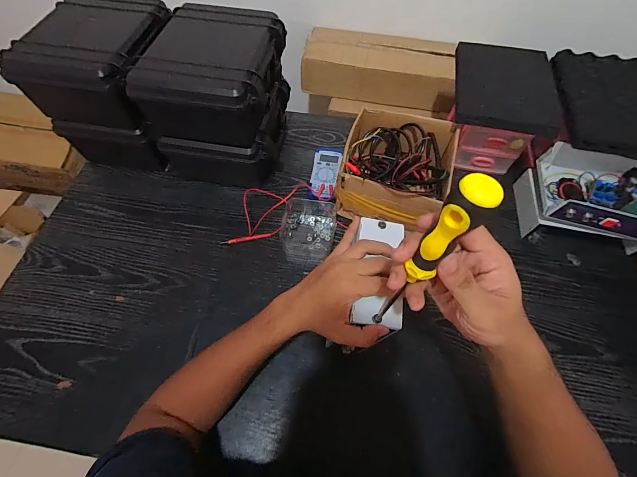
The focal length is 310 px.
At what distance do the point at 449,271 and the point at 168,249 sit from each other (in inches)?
21.64

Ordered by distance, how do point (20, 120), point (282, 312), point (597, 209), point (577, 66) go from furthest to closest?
point (20, 120) → point (577, 66) → point (597, 209) → point (282, 312)

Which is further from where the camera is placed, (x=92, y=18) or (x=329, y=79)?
(x=329, y=79)

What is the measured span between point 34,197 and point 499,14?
2.053 m

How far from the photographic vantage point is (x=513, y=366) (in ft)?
0.971

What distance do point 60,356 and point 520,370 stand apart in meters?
0.673

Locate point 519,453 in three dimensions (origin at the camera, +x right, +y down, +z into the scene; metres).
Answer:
(0.220, 0.236, 0.357)

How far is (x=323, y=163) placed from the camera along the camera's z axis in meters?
0.702

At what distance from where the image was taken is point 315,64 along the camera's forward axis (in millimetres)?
945

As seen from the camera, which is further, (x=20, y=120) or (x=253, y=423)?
(x=20, y=120)

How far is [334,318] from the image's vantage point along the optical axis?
373 millimetres

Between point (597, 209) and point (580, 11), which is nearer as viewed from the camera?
point (597, 209)

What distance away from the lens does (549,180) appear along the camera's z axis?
2.051 feet

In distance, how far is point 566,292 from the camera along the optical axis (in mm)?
610

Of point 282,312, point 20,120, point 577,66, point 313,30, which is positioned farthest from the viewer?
point 20,120

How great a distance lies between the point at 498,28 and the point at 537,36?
0.331 feet

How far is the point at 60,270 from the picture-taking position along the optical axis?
0.583 m

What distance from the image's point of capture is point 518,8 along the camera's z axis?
0.798 meters

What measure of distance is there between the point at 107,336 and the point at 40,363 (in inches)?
4.25

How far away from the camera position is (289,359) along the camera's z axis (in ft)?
1.741

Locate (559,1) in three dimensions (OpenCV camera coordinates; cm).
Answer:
(58.7, -58.2, 77.1)

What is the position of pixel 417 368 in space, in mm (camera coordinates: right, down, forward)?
(165, 217, 536)

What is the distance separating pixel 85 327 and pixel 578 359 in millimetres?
869
